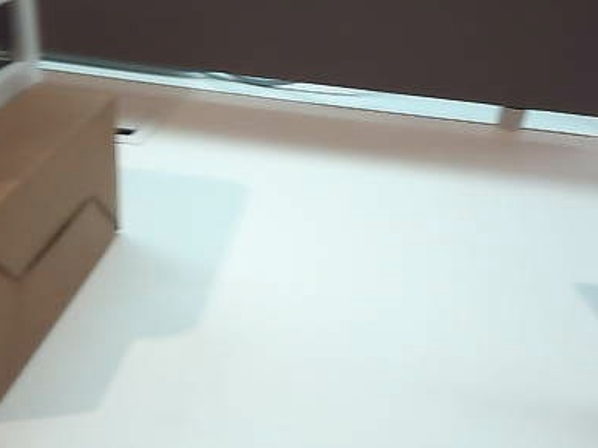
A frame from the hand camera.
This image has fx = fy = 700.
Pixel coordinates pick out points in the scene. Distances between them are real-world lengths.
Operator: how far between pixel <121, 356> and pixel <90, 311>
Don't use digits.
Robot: four centimetres
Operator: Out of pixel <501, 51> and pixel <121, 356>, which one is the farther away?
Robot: pixel <501, 51>
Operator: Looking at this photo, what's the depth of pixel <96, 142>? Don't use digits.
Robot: thirty-eight centimetres
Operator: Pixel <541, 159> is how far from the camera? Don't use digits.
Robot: sixty-two centimetres
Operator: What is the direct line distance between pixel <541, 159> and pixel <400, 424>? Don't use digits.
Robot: thirty-seven centimetres
